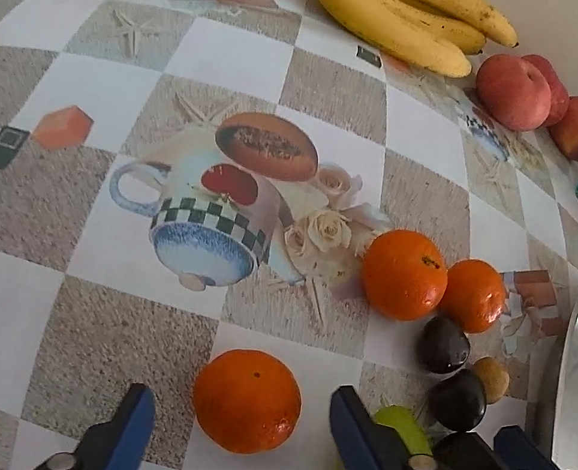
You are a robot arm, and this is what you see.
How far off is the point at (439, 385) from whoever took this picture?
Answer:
5.9 in.
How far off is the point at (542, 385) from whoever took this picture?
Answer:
7.5 in.
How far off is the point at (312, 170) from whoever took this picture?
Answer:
7.4 in.
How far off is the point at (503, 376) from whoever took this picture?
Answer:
6.0 in.
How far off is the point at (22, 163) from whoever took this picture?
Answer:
5.4 in.
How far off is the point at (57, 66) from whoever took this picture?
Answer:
6.5 in.
